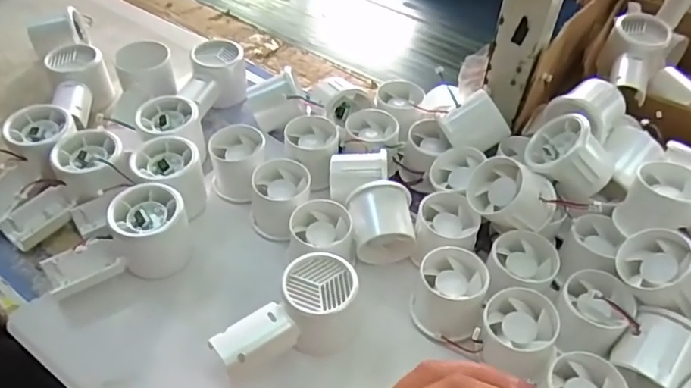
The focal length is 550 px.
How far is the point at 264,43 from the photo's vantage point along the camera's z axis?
704mm

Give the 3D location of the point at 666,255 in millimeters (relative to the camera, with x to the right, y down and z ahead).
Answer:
(233, 44, 397)

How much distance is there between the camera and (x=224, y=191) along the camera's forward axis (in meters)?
0.52

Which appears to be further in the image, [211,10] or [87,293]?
[211,10]

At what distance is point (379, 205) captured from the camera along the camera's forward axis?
1.527ft

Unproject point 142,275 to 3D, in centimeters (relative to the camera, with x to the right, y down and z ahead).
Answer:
(-16.9, 6.8, 45.4)

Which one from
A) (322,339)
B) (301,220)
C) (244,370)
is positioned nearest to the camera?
(244,370)

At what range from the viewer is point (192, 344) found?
412mm

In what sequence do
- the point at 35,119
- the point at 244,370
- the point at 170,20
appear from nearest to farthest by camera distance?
1. the point at 244,370
2. the point at 35,119
3. the point at 170,20

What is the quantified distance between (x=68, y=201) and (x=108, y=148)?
0.06m

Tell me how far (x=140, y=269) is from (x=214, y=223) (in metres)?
0.08

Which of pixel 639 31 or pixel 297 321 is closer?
pixel 297 321

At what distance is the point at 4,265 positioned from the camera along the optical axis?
0.46 meters

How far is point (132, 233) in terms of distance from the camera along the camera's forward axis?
422 millimetres

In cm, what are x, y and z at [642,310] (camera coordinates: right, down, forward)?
(21.4, 8.4, 39.5)

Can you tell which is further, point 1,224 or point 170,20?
point 170,20

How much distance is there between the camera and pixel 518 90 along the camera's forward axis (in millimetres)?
511

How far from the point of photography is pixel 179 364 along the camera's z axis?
0.40m

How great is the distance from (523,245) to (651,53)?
0.28 m

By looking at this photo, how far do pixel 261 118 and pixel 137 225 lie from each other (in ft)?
0.58

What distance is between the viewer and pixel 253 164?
49.4 cm

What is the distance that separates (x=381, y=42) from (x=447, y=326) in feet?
1.55

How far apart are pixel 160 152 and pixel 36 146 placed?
0.367 ft
